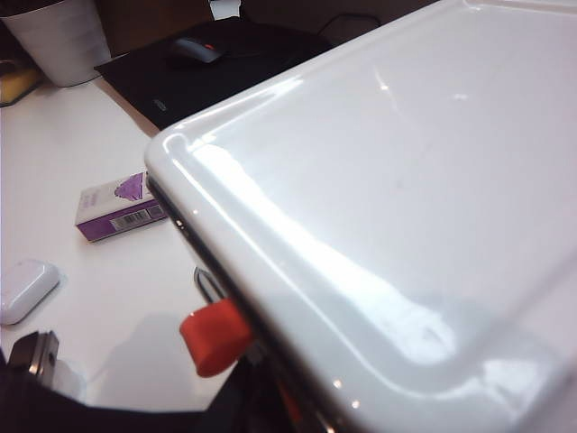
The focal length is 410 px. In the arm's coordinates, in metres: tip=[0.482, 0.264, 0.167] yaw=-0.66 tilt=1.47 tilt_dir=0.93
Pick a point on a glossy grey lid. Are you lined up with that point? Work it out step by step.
Glossy grey lid: at (405, 199)
Where the gripper would land if lowered straight down: (255, 374)
Offset right in the image ≈ 0.038 m
Offset up in the image ≈ 0.023 m
Image right, in the arm's axes = (cos(yaw), sin(yaw)) = (cos(-0.66), sin(-0.66)) = (0.790, -0.613)
Image up, in the arm's axes = (-sin(yaw), cos(yaw)) = (0.613, 0.790)
Move = offset right × image right + offset up × image up = 0.038 × (0.790, -0.613) + 0.023 × (0.613, 0.790) = (0.044, -0.005) m
Goal = tip + move = (0.482, 0.264) + (0.044, -0.005) = (0.526, 0.259) m
Length of the move = √(0.044² + (-0.005)²) = 0.044 m
Lined up (within 0.02 m)? 0.044 ≥ 0.02, so no
